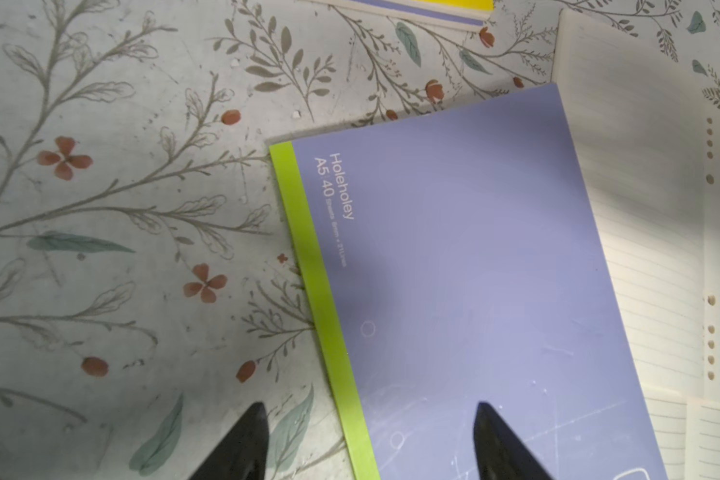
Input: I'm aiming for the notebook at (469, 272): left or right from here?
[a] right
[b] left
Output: [a] right
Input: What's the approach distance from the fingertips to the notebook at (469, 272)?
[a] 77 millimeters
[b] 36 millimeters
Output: [a] 77 millimeters
